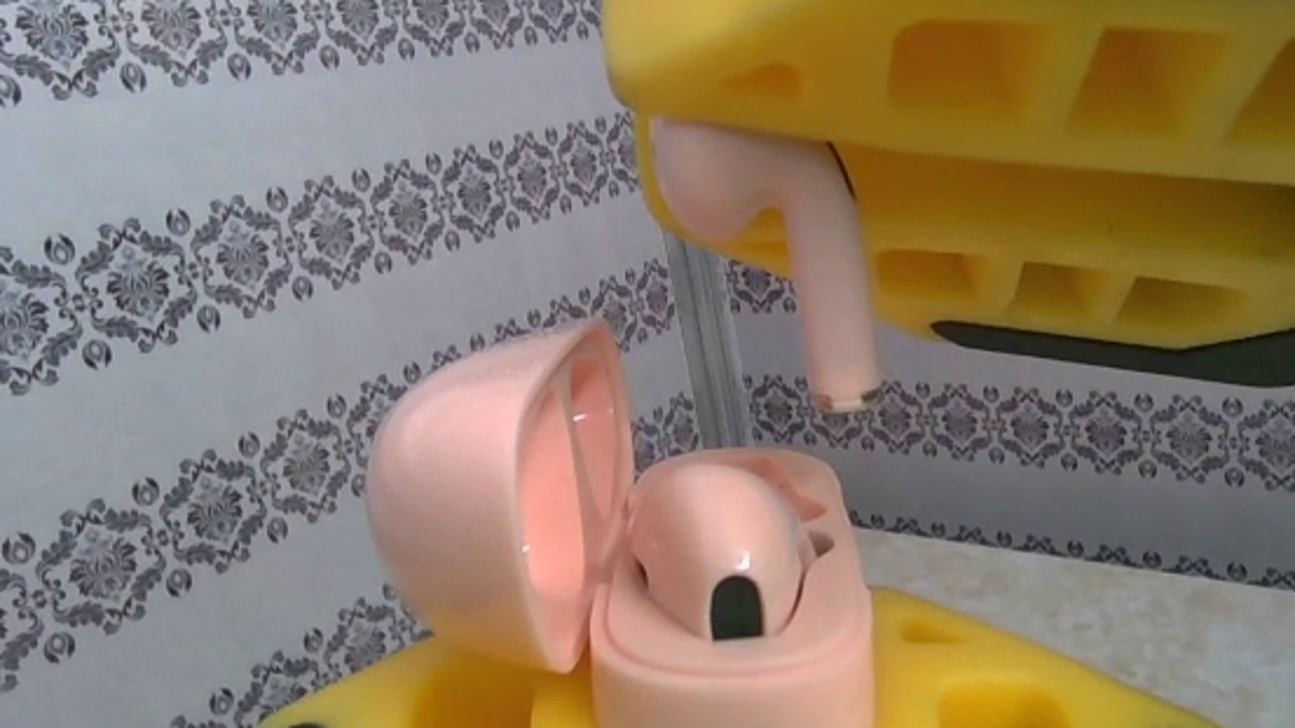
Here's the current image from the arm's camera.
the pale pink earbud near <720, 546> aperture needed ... 0.014 meters
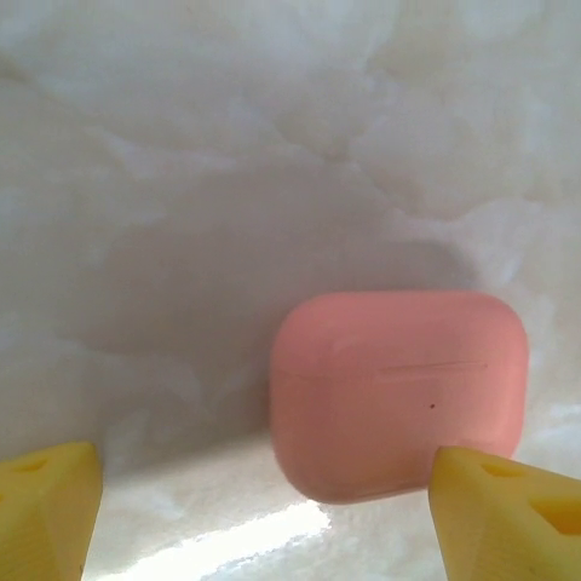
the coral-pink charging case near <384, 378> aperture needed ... 0.055 meters
